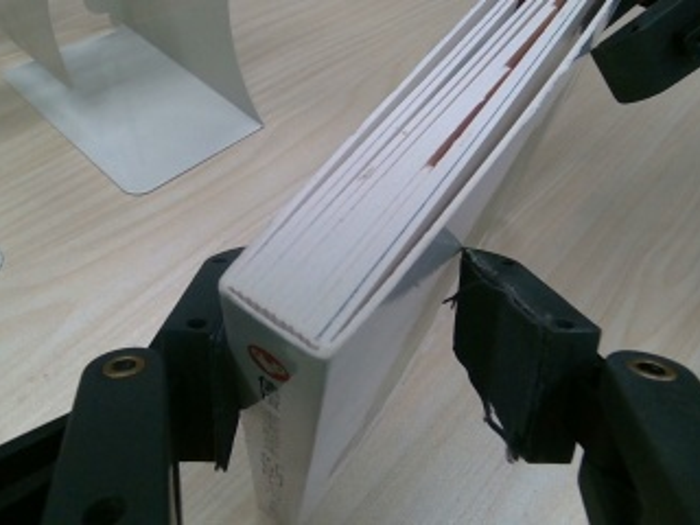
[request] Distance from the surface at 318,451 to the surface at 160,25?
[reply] 28 cm
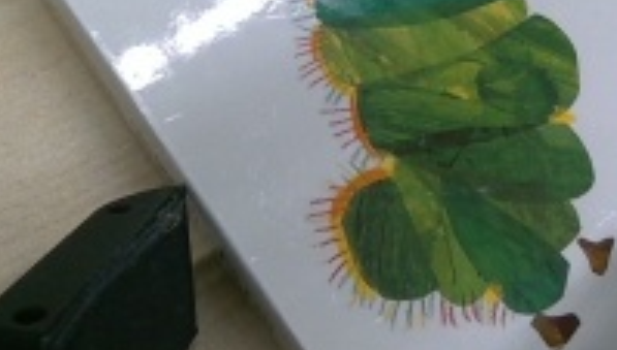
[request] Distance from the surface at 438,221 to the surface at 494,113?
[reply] 2 cm
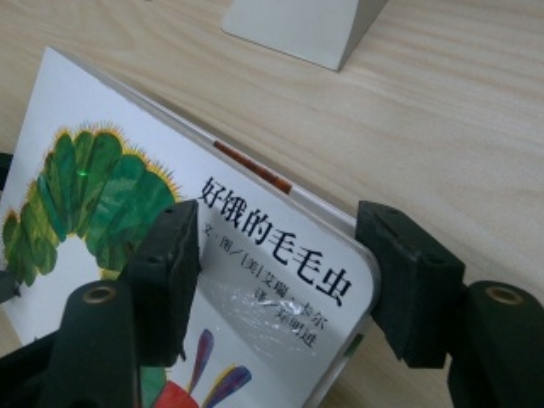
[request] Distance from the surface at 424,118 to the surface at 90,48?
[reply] 22 cm
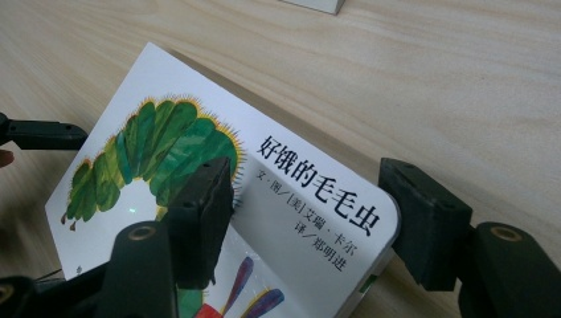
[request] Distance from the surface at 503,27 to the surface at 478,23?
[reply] 1 cm
